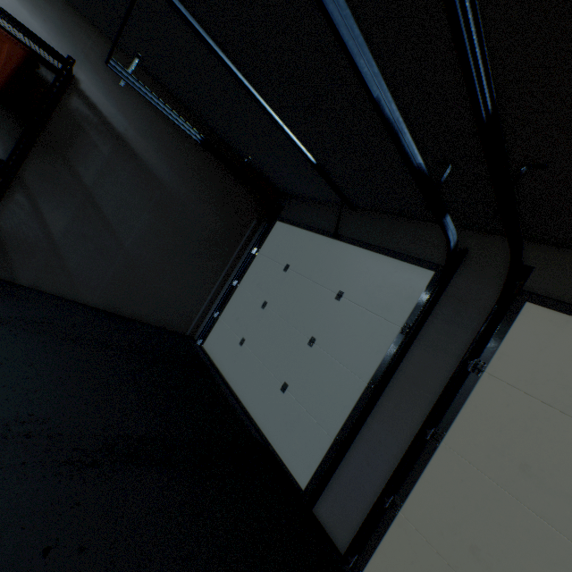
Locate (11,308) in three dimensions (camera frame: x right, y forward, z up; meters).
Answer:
(-2.33, 2.43, -0.19)

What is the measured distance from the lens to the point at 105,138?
9.39ft

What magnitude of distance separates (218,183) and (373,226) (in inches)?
80.3

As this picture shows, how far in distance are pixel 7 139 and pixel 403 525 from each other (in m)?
4.24

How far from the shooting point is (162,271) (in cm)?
363

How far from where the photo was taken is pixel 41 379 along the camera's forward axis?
1901mm

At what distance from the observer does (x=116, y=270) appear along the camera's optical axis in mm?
3334

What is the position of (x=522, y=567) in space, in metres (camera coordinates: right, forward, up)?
(1.16, 1.41, -1.39)

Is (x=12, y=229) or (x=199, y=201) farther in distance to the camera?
(x=199, y=201)

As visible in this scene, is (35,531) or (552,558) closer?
(35,531)

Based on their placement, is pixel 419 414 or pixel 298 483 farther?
pixel 298 483

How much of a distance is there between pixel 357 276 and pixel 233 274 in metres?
2.06

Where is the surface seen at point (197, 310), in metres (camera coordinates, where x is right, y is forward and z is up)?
(-1.28, 4.11, -0.35)

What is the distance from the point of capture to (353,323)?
8.34ft

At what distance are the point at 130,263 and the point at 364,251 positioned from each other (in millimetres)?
2673

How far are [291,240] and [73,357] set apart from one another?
2462 millimetres

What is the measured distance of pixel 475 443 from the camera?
1.70 m

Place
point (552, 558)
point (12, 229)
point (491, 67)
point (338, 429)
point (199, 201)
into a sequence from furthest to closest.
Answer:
point (199, 201)
point (12, 229)
point (338, 429)
point (552, 558)
point (491, 67)

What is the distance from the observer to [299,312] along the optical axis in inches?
119

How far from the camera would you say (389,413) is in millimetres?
2092

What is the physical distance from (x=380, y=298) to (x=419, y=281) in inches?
13.5

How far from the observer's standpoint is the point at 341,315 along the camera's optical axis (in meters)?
2.66

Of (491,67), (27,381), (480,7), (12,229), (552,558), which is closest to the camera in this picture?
(480,7)
